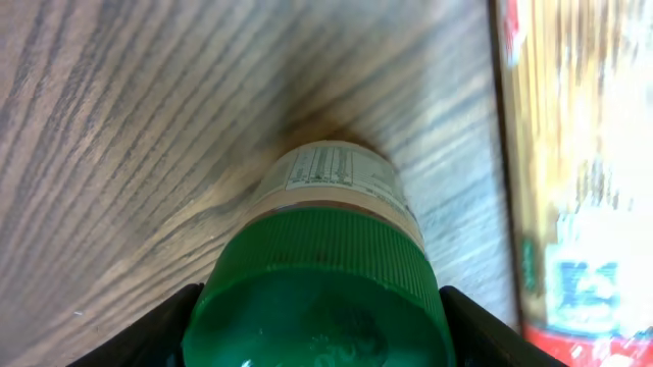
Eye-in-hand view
> Range to the point at [265, 53]? Answer in a sentence.
The point at [265, 53] sits about 0.131 metres away.
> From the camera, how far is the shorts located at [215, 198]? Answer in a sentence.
I can't tell, because I don't see any shorts.
> What's the depth to the point at [514, 204]? Tell me briefly.
0.142 metres.
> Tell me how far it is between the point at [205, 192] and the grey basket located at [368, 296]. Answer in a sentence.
This image doesn't seem to have a grey basket in it.
